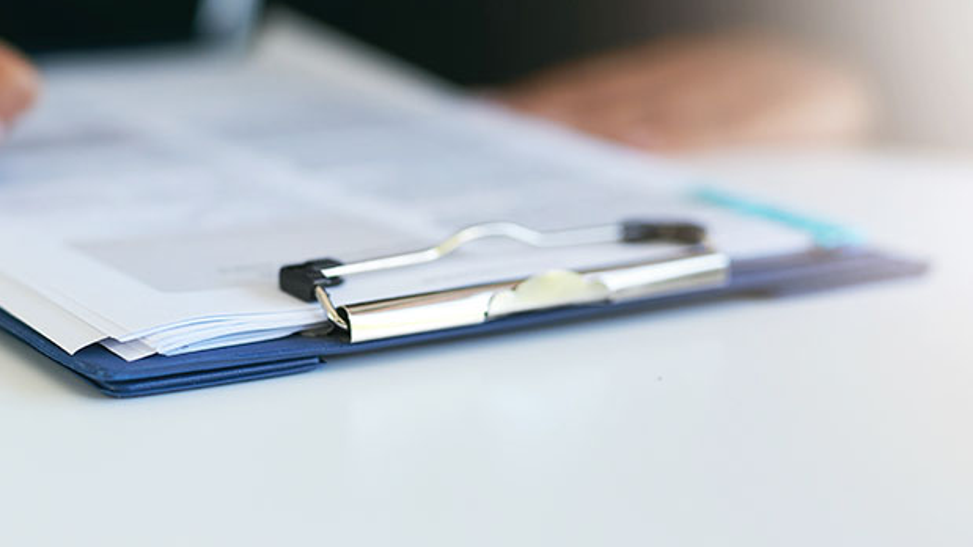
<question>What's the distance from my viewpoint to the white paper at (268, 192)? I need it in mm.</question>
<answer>626 mm.</answer>
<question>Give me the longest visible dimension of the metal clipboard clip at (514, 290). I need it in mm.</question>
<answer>109 mm.</answer>
